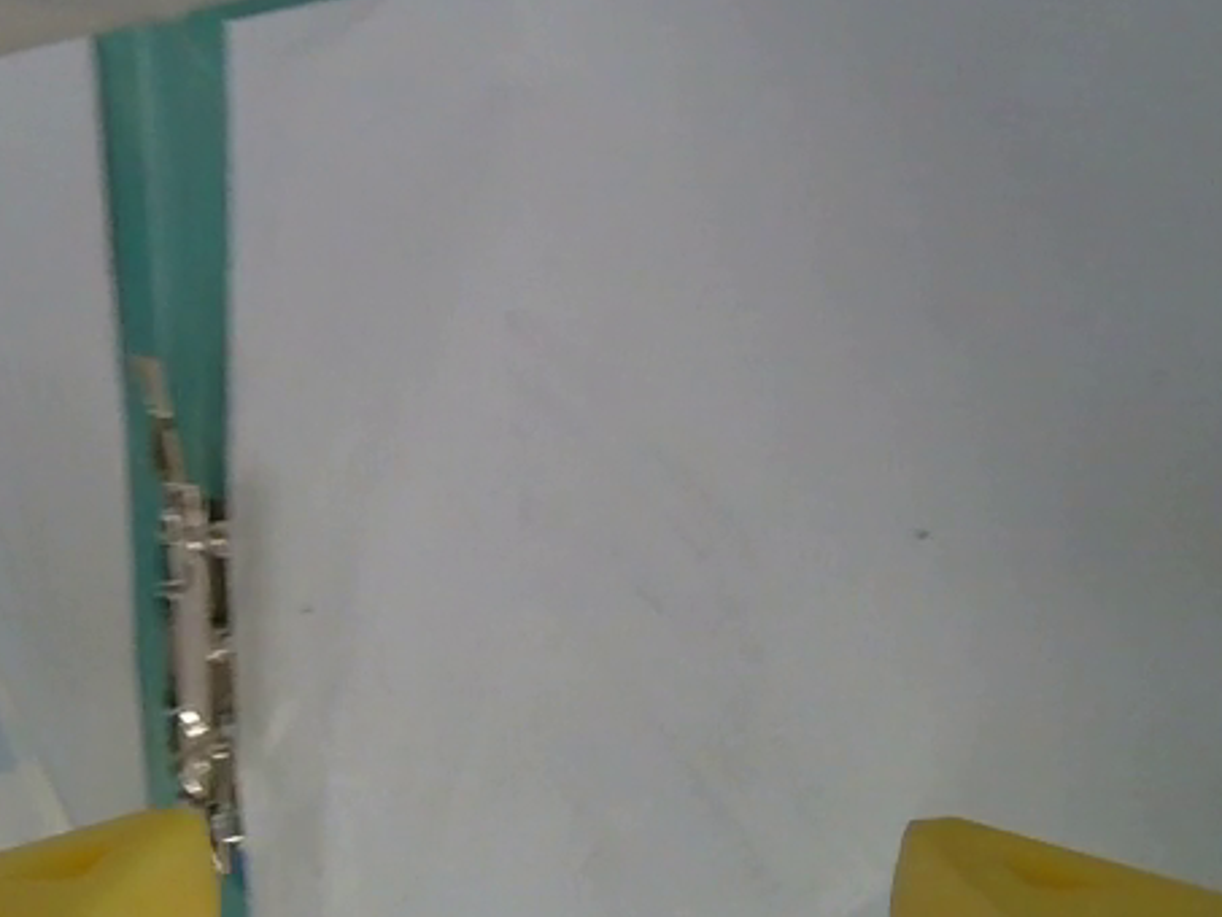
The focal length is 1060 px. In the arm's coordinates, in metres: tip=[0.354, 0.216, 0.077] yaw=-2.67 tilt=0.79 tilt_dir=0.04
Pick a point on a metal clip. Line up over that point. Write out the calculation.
Metal clip: pixel (195, 538)
Spot straight below the gripper: (869, 688)
Offset right in the picture ≈ -0.149 m
Offset up in the picture ≈ 0.000 m
Picture right, in the arm's axes = (cos(yaw), sin(yaw)) = (cos(-2.67), sin(-2.67)) = (-0.891, -0.454)
Picture up, in the arm's axes = (-sin(yaw), cos(yaw)) = (0.454, -0.891)
Move = offset right × picture right + offset up × picture up = -0.149 × (-0.891, -0.454) + 0.000 × (0.454, -0.891) = (0.133, 0.068) m
Goal = tip + move = (0.354, 0.216) + (0.133, 0.068) = (0.487, 0.284) m
Length of the move = √(0.133² + 0.068²) = 0.149 m
Lined up already (within 0.02 m)? 0.149 ≥ 0.02, so no
